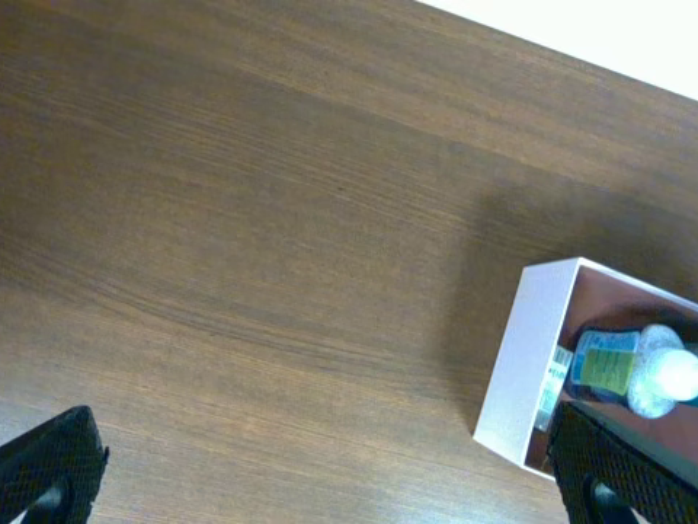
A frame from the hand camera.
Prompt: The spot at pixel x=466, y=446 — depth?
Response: ~48.5 cm

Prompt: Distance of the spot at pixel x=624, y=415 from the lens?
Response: ~51.5 cm

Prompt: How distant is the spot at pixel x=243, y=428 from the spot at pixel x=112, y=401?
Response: ~12.6 cm

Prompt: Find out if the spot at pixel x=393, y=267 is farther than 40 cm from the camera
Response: Yes

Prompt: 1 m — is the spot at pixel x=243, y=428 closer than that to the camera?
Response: Yes

